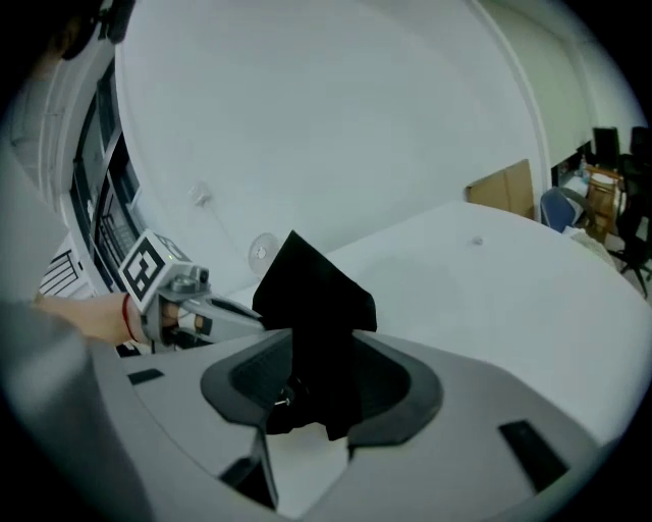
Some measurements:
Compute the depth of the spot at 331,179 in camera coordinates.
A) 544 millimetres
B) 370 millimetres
A
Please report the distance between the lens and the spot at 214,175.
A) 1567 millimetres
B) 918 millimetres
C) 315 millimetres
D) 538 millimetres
D
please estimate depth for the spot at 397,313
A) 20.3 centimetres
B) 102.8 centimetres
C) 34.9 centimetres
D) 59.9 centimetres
A
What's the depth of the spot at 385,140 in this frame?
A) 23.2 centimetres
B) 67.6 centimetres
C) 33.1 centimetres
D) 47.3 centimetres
D
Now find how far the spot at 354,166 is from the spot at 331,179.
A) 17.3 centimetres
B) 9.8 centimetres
B
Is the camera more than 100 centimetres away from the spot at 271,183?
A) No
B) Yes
A
